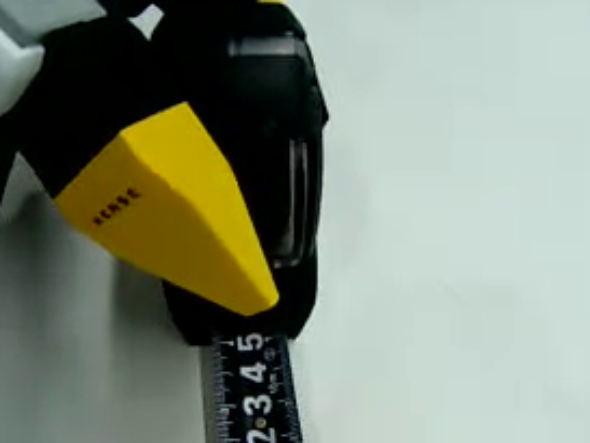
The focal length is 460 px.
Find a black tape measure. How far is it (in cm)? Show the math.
Pixel: (249, 392)
Edges: (211, 431), (297, 417)
Apparent size = √((297 − 211)² + (431 − 417)²) = 87 px
Actual size ≈ 2.4 cm
Distance = focal length × actual size / apparent size = 460 × 2.4 / 87 = 12.7 cm
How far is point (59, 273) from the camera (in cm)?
16.4
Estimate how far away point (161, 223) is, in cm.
8.8
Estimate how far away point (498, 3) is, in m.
0.286
